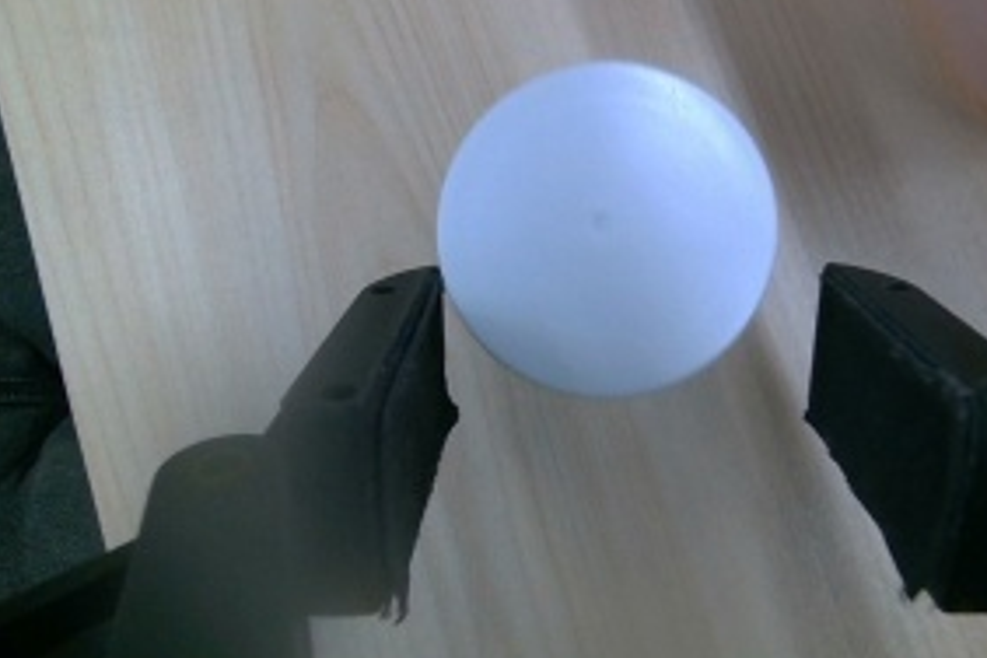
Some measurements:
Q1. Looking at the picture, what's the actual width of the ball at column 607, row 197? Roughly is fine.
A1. Best guess: 4 centimeters.

